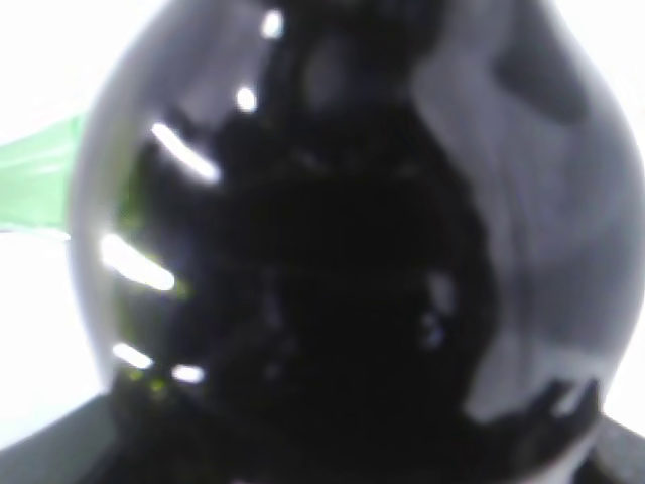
Tell me the distance from the viewpoint to pixel [106, 430].
=> Depth: 2.9 in.
depth from camera for pixel [2, 318]
=> 15.5 in, roughly.
Work out how far pixel [618, 54] is from the camera's viewpoint.
=> Roughly 6.3 in from the viewpoint.
